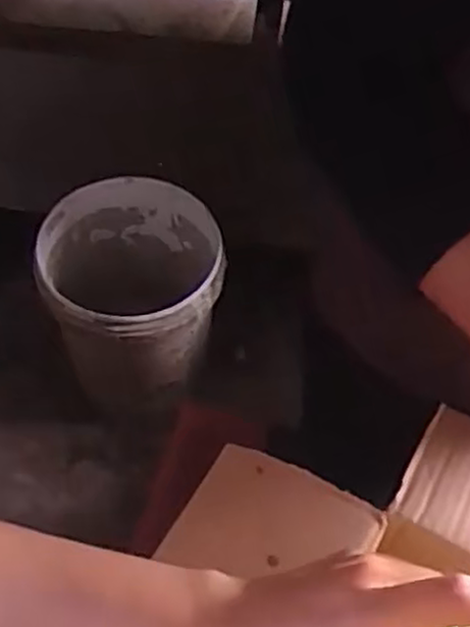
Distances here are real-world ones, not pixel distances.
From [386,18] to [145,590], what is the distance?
2.490ft

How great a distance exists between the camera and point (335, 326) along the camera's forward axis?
1.386 m

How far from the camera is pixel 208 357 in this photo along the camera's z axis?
1491mm

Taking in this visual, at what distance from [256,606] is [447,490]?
0.837 feet

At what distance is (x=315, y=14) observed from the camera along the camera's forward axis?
0.940 meters

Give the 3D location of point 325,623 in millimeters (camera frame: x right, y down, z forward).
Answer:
(35, 120, 283)

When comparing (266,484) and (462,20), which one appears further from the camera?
(462,20)

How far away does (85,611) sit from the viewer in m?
0.326

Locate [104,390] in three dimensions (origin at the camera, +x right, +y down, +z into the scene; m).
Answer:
(-0.243, 0.144, 1.360)

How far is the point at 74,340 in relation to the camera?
1314 millimetres

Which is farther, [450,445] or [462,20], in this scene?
[462,20]

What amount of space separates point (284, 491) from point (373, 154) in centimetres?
73.8

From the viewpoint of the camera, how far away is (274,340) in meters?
1.434

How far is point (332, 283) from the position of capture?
133.0cm

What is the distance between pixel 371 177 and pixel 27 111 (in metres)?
0.544

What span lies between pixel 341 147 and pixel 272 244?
233 millimetres

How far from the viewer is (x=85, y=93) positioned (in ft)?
3.649

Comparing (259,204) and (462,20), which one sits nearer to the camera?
(462,20)

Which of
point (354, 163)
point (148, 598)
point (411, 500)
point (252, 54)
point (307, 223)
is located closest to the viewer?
point (148, 598)

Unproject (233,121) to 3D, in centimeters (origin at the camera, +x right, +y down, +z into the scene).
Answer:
(-0.3, -28.2, 111.8)

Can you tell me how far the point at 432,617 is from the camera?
0.259 meters

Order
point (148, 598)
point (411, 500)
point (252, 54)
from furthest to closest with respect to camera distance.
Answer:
point (252, 54) > point (411, 500) > point (148, 598)

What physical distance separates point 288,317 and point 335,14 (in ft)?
1.972
